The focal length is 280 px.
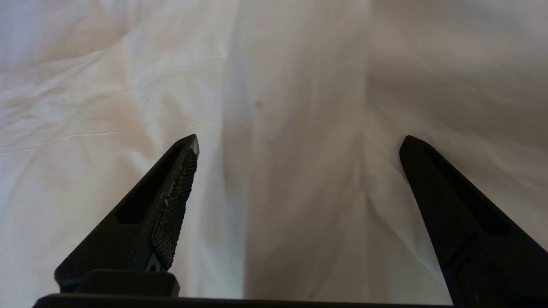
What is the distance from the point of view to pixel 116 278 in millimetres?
58

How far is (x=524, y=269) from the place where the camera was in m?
0.065

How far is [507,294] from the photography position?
2.49 inches

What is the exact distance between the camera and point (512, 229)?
0.240 feet

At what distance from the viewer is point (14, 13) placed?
279mm

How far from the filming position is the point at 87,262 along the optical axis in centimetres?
6.4

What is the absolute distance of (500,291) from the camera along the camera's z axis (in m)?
0.065

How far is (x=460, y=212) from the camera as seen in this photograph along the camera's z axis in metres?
0.079

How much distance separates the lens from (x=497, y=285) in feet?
0.216
